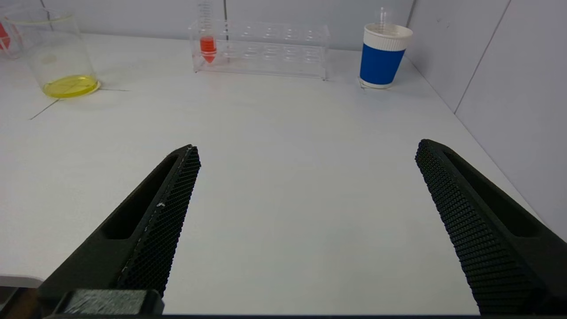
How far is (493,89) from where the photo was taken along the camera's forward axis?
1.200ft

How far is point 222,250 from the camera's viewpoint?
0.24 metres

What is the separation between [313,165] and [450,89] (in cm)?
29.5

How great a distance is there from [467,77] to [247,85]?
0.34 metres

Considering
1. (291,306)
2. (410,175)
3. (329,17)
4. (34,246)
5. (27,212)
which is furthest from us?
(329,17)

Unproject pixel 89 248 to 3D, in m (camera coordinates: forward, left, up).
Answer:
(0.074, 0.051, -0.022)

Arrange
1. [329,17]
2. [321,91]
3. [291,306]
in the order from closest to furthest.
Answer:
[291,306], [321,91], [329,17]

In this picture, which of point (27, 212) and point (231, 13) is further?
point (231, 13)

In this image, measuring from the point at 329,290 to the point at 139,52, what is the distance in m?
0.59

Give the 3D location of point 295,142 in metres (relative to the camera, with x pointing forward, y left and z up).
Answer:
(0.365, -0.013, 0.026)

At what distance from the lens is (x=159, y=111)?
40.5cm

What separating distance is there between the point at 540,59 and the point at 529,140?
85 millimetres

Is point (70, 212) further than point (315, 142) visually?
No

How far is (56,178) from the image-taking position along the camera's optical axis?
0.965 feet

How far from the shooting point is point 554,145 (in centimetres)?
28.1

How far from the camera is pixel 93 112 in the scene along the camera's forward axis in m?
0.39

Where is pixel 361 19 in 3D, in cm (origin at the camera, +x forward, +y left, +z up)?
(62.4, -16.5, 31.3)

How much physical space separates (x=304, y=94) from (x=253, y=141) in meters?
0.16

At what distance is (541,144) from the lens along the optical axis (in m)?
0.29

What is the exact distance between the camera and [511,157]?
33.4cm

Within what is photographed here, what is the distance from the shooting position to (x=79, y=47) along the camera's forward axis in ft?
1.34

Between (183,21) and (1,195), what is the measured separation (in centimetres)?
50.4

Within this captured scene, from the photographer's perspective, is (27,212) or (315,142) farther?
(315,142)
